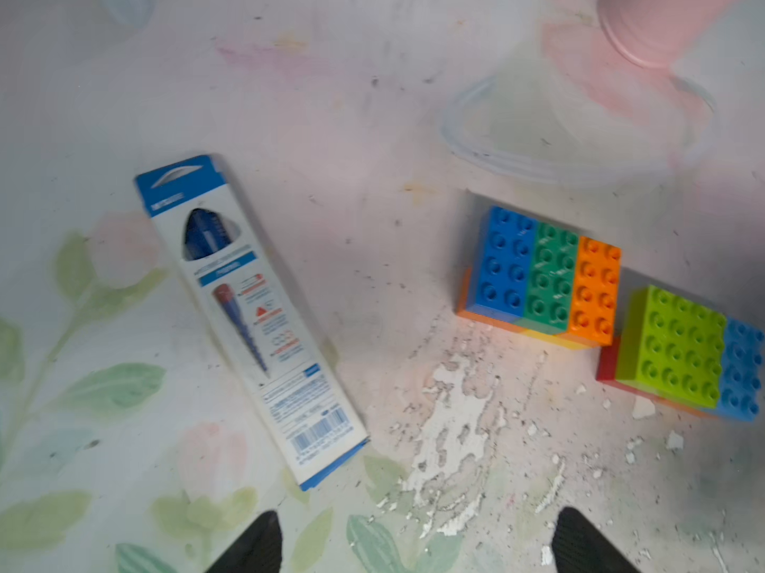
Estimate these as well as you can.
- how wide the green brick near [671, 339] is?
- It measures about 6.8cm.
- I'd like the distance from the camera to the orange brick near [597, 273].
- It's 24.3cm away.
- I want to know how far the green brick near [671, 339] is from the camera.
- It's about 24.4cm away.
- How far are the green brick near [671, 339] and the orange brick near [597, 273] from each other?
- Approximately 6.7cm.
